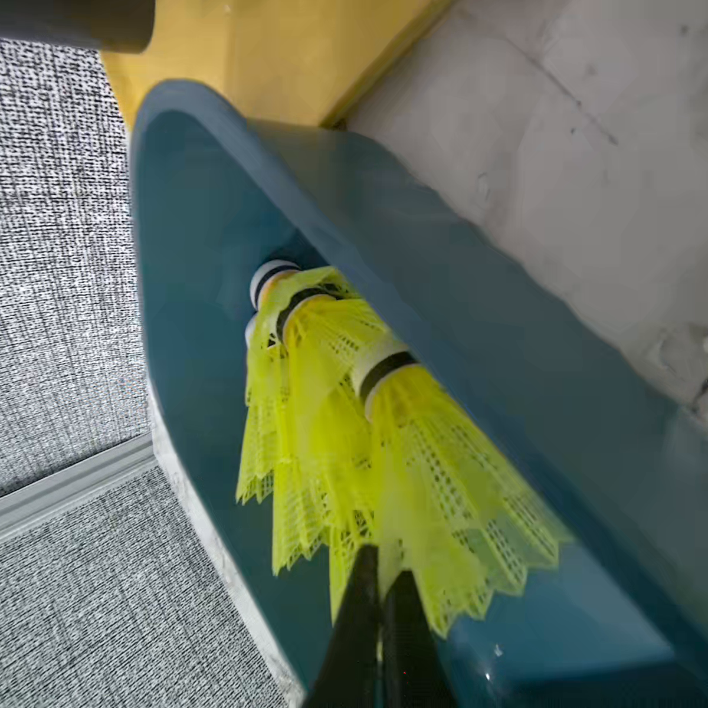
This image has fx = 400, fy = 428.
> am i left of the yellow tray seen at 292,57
no
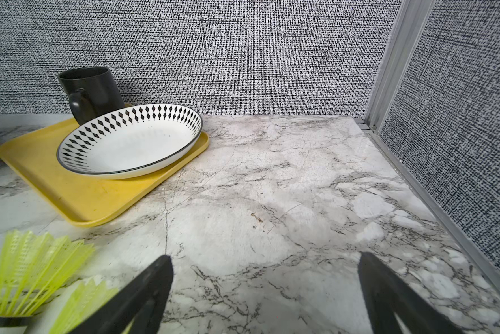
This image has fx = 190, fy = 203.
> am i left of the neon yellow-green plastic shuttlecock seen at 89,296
no
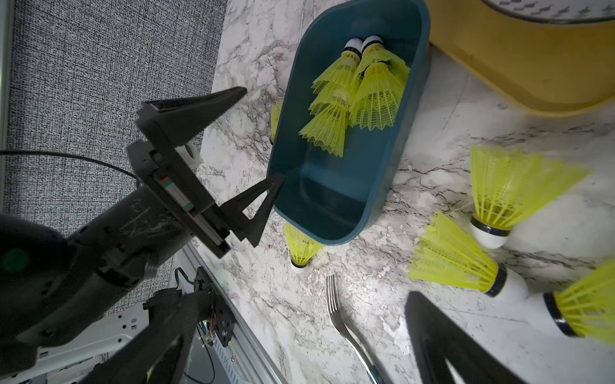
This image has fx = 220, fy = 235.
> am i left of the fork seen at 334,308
yes
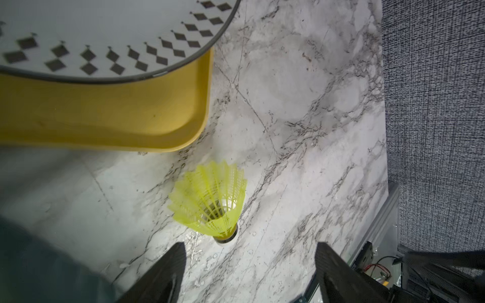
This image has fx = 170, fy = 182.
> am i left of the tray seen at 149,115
no
